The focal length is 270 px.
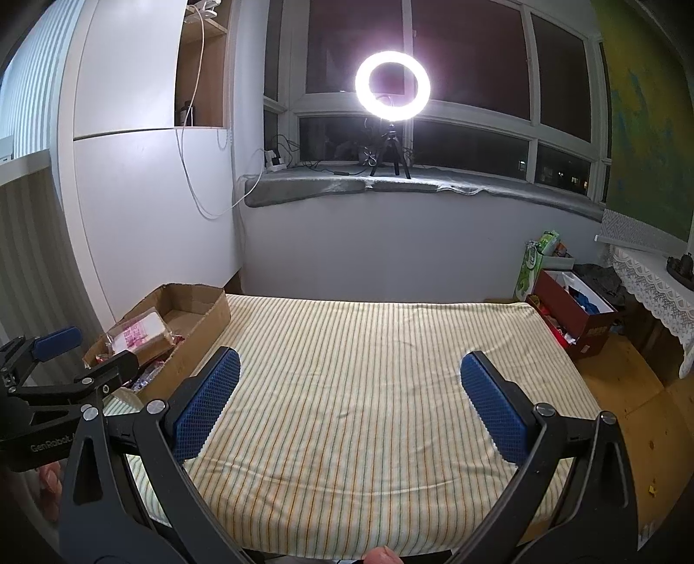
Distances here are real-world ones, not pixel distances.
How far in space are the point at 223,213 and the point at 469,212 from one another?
0.818 metres

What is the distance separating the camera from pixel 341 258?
92.9 centimetres

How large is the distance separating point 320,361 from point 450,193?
0.691 metres

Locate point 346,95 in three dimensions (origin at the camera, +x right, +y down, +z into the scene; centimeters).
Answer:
(-0.6, -101.9, 127.8)

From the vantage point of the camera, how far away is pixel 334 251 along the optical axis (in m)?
0.919

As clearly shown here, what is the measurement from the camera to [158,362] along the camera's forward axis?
30.2 centimetres

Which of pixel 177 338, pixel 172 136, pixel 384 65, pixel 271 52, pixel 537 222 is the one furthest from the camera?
pixel 271 52

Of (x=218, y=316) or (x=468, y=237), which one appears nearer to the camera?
(x=218, y=316)

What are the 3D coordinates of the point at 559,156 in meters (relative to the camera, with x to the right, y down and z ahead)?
(1.467, -0.820, 1.282)

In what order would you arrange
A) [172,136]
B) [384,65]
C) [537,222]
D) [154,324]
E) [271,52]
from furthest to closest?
[271,52] → [537,222] → [384,65] → [172,136] → [154,324]

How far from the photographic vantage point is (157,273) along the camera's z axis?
1.622 ft

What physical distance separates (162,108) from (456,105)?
1.493 m

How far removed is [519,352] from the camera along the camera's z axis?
0.360 metres

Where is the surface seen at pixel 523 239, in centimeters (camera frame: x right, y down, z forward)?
(66.3, -13.4, 84.5)

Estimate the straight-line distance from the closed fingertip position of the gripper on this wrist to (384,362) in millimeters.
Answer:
262

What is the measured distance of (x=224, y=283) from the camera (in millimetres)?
833

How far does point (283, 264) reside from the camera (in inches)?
37.46

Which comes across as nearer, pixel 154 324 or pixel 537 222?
pixel 154 324

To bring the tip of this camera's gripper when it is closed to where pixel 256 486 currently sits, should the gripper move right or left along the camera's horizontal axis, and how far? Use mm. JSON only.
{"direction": "left", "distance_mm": 92}

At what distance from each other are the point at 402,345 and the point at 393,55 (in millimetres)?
881

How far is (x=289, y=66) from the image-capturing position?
1182mm

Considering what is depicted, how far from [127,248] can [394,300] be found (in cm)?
87.1

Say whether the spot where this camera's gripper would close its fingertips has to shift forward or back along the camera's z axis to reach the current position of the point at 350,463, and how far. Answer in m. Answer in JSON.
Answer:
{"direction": "forward", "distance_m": 0.098}

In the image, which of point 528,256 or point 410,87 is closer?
point 410,87

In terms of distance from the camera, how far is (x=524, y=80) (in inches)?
43.57

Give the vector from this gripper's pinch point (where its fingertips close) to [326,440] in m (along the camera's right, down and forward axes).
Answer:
(-0.024, 0.146, 0.124)

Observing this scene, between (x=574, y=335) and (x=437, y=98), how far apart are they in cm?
141.1
